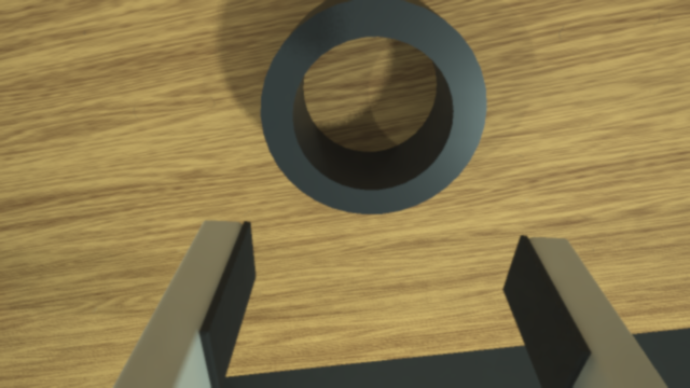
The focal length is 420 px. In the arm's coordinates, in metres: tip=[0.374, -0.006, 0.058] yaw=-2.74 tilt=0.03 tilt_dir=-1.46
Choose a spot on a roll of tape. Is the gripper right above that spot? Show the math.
Roll of tape: at (394, 166)
Going straight down, the gripper lands at: (368, 92)
Gap right in the picture ≈ 0.016 m
Gap up in the picture ≈ -0.034 m
Picture right, in the arm's axes = (cos(yaw), sin(yaw)) = (cos(-2.74), sin(-2.74)) = (-0.920, -0.391)
Picture up, in the arm's axes = (-sin(yaw), cos(yaw)) = (0.391, -0.920)
Move = gap right × picture right + gap up × picture up = 0.016 × (-0.920, -0.391) + (-0.034) × (0.391, -0.920) = (-0.028, 0.025) m
New position = tip + move = (0.374, -0.006) + (-0.028, 0.025) = (0.346, 0.019) m
Distance to move = √((-0.028)² + 0.025²) = 0.038 m
Lined up (within 0.02 m)? 0.038 ≥ 0.02, so no
